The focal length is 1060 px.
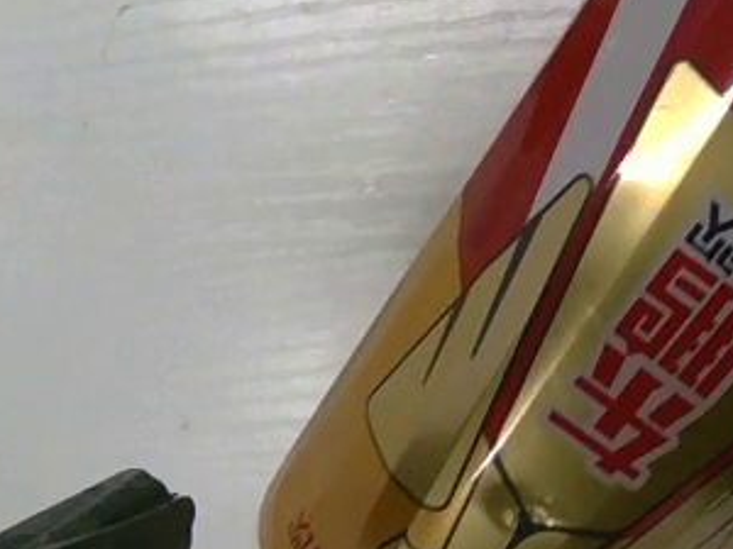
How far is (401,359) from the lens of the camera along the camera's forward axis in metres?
0.148

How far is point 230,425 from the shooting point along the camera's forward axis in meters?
0.226

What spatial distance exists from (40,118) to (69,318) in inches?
1.63

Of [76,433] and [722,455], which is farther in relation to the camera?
[76,433]

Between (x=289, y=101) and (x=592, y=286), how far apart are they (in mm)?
94

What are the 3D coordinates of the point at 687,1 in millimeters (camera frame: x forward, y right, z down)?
(117, 36, -31)

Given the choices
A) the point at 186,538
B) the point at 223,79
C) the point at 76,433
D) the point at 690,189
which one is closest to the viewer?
the point at 690,189

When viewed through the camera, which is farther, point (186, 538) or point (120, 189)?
point (120, 189)

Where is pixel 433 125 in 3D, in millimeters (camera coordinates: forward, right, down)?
(196, 13, -27)

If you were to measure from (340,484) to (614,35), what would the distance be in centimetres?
7.4

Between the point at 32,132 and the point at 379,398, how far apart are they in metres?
0.109

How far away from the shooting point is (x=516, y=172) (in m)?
0.135

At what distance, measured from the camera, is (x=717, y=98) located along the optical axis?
0.382 ft

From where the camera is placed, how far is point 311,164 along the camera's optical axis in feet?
0.675

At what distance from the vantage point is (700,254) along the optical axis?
0.121 m

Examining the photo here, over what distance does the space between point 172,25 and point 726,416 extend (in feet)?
0.430

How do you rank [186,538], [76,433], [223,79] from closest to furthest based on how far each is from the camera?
1. [186,538]
2. [223,79]
3. [76,433]

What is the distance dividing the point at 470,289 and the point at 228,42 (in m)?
0.089

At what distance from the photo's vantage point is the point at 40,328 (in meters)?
0.234

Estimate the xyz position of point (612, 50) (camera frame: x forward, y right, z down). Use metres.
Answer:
(0.124, 0.029, -0.026)

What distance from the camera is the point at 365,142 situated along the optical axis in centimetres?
20.1

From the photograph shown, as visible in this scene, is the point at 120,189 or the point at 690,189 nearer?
the point at 690,189

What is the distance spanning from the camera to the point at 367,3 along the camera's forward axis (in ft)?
0.639
